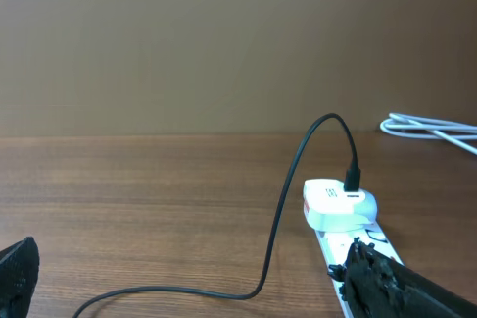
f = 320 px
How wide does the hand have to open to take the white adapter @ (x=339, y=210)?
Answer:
2.8 inches
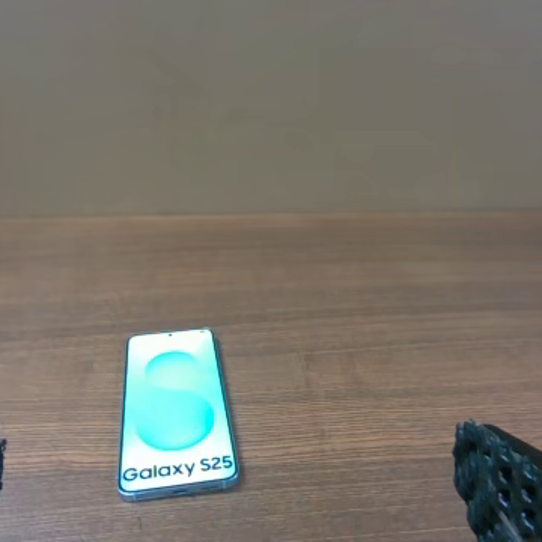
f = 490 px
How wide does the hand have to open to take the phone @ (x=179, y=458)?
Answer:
2.7 inches
